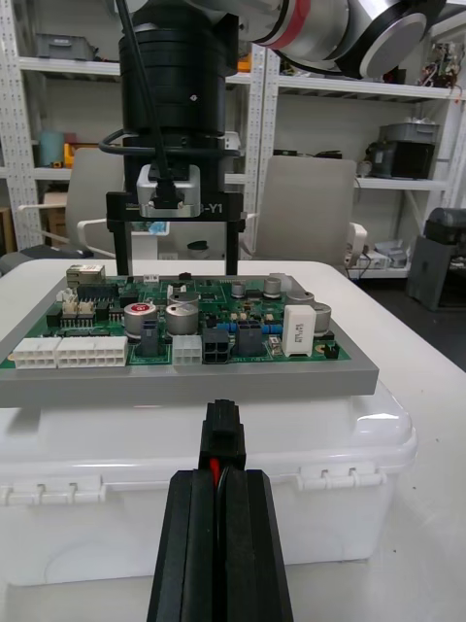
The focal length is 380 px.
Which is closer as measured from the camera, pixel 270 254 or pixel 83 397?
pixel 83 397

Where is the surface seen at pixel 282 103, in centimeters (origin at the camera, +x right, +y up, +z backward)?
(37.5, 145.4, -266.8)

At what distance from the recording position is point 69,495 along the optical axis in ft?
0.630

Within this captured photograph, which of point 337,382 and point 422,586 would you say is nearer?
point 337,382

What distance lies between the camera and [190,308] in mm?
205

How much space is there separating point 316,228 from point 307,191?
0.590 ft

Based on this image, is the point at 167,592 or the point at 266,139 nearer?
the point at 167,592

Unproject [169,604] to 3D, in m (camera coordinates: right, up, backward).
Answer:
(-0.011, -0.055, -0.070)

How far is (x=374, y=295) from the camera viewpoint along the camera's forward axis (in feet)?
9.258

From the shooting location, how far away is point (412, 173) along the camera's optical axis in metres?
2.634

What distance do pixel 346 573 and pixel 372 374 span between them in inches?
5.78

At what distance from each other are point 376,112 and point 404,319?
1.550m

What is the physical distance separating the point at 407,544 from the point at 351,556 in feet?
0.148

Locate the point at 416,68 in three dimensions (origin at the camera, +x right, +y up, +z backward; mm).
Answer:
(1290, 1672, -2608)

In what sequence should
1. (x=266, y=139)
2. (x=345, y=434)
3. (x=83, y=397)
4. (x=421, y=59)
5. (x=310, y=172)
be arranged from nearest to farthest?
(x=83, y=397) → (x=345, y=434) → (x=310, y=172) → (x=266, y=139) → (x=421, y=59)

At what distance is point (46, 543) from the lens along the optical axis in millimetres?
217

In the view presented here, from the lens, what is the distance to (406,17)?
353 mm

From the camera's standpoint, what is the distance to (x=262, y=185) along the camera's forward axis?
7.664 ft

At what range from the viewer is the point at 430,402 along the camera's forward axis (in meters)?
0.414

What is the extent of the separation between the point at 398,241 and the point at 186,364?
322.5cm

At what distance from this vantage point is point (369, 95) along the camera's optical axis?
2.533 metres

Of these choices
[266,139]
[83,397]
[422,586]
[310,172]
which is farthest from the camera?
[266,139]

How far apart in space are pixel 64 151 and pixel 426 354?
8.291 feet
